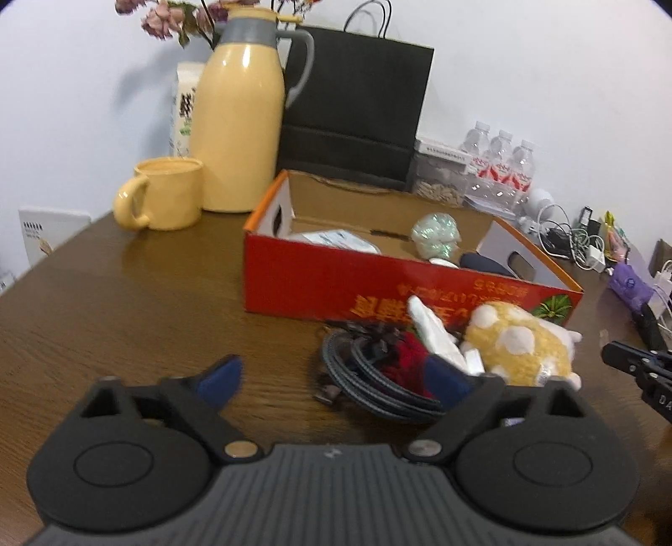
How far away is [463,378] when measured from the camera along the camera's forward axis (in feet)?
0.350

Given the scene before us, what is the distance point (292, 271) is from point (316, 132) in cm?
38.5

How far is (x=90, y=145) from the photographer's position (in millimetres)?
596

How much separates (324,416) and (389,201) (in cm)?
32.8

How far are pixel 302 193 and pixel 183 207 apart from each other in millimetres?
163

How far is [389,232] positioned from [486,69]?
47.7 centimetres

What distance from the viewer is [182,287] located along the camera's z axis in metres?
0.264

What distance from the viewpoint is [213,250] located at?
333 mm

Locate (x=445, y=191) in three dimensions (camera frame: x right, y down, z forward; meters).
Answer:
(0.208, -0.166, 0.542)

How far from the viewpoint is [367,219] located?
0.445m

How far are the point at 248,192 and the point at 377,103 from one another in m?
0.277

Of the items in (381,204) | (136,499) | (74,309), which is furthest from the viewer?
(381,204)

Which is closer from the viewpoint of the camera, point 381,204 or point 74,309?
point 74,309

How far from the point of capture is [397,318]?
25.4 cm

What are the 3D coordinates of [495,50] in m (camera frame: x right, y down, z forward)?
(0.363, -0.518, 0.490)

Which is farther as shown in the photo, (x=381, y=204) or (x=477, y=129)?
(x=477, y=129)

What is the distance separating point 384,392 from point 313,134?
1.600 ft

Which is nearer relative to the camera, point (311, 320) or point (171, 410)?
point (171, 410)

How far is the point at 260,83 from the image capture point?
35.7 cm

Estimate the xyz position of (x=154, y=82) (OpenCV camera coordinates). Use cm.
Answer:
(-42.0, -46.4, 53.6)

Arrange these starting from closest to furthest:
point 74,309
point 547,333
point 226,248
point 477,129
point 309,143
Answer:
point 547,333, point 74,309, point 226,248, point 309,143, point 477,129

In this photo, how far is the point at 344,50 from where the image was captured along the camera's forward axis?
0.444 metres

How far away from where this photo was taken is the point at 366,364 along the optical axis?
0.166 m
